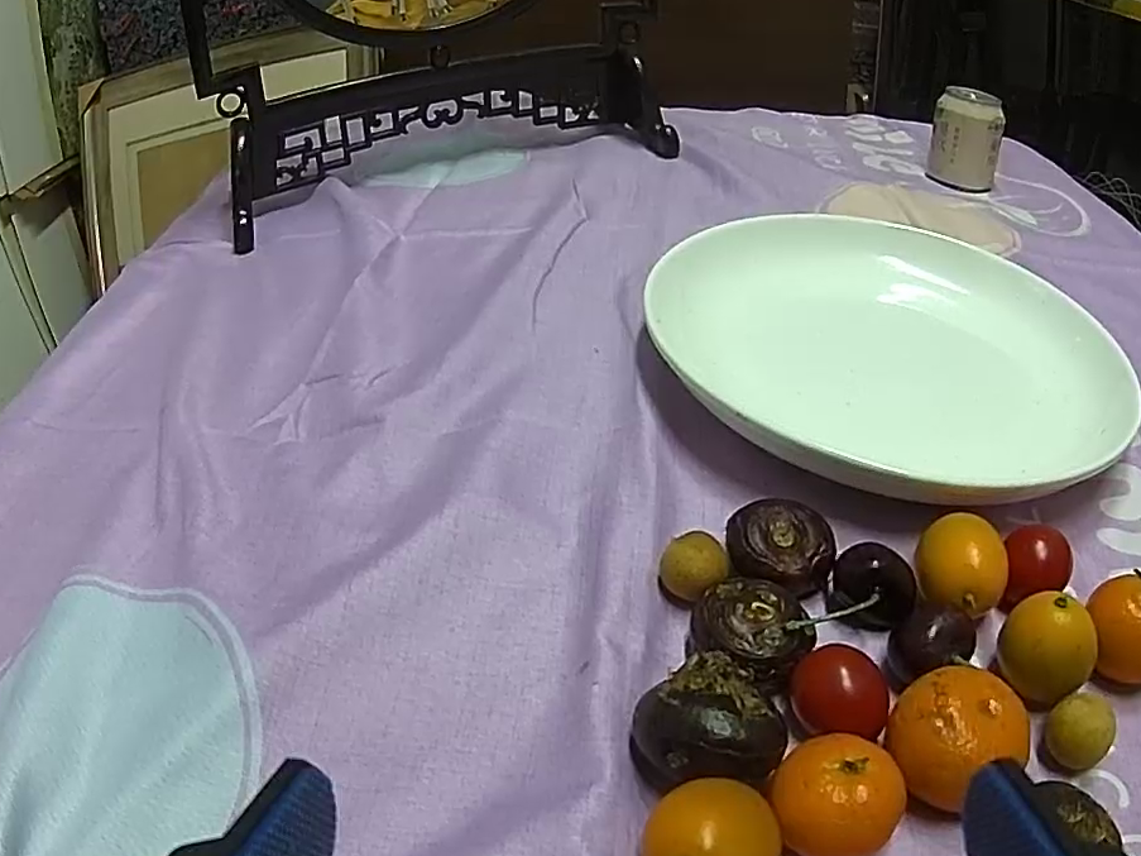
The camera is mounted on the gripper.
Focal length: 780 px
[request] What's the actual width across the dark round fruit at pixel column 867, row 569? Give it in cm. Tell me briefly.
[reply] About 3.0 cm.
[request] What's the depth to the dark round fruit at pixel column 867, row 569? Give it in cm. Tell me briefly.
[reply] About 25.8 cm.
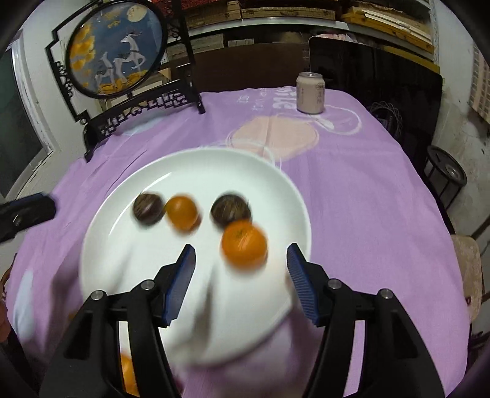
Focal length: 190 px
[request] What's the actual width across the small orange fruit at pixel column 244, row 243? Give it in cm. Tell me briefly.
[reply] About 3.8 cm.
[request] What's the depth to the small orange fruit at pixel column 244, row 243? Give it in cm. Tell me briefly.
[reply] About 14.5 cm.
